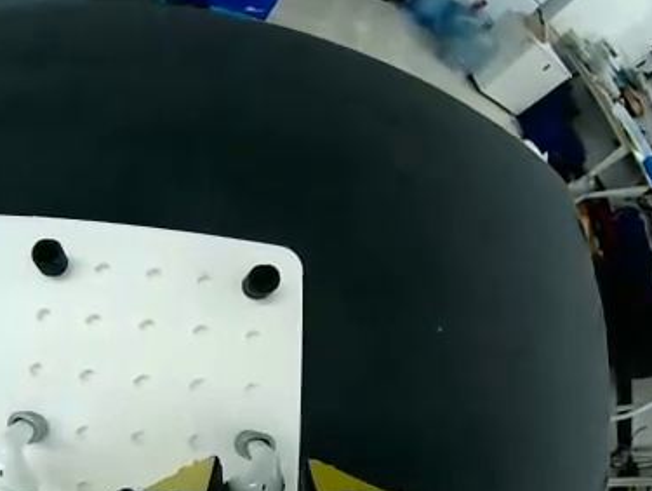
- depth from camera for the white earbud located at <258, 472>
Report lengths in millimetres.
- 87 millimetres.
- Find the depth of the spot at pixel <545, 187>. Report lengths in millimetres.
- 347 millimetres.
- How much farther off is the spot at pixel <508, 176> than the spot at pixel <487, 437> (millimetres)?
- 123 millimetres.
- Hey, which is nearer the camera, the spot at pixel <204, 302> or the spot at pixel <548, 127>?
- The spot at pixel <204, 302>.
